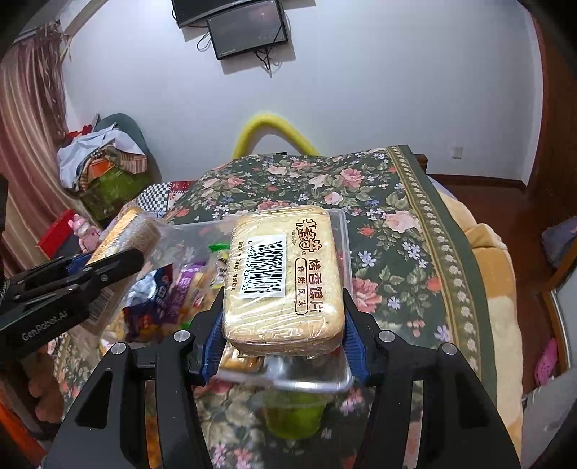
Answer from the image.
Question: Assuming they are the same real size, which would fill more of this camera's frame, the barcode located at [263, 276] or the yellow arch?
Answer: the barcode

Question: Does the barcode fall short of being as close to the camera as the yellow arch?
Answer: no

